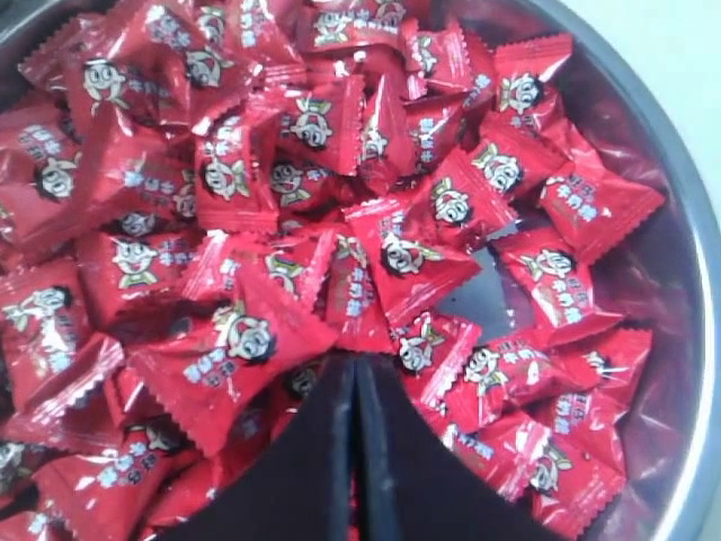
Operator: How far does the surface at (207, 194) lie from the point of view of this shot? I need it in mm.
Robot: 163
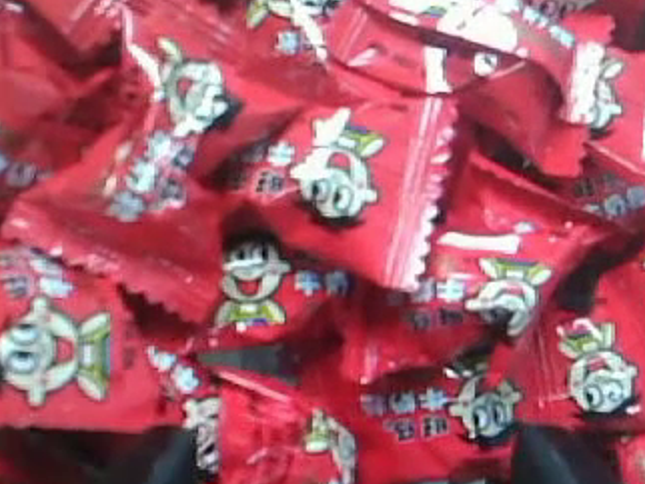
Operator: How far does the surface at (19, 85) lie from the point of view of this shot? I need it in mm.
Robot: 129
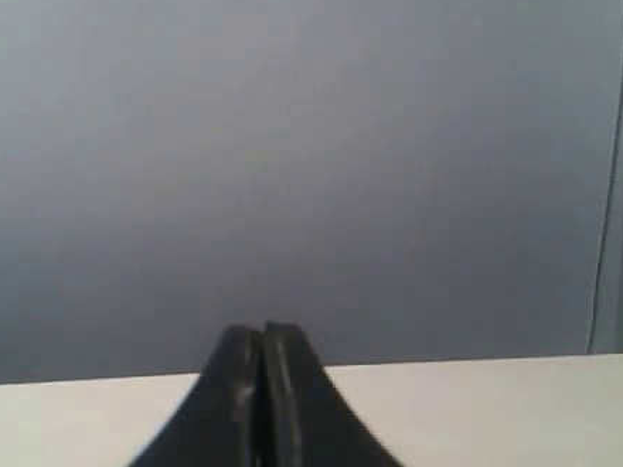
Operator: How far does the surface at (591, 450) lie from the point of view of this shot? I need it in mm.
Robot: 626
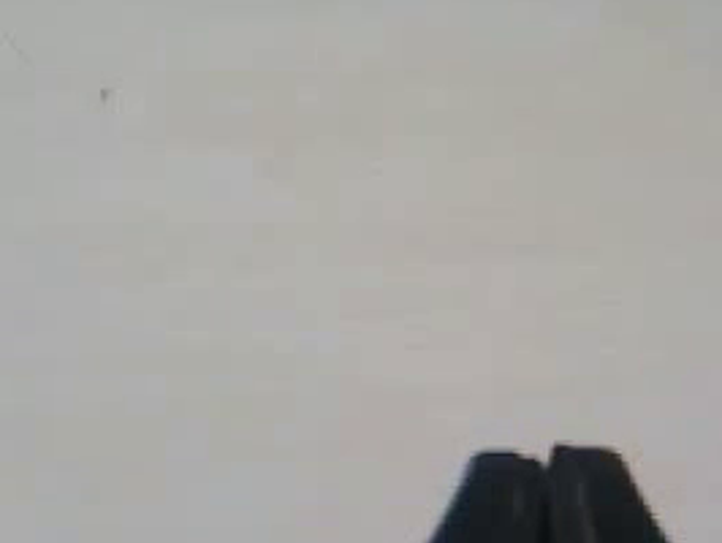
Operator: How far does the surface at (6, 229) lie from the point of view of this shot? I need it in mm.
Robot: 456
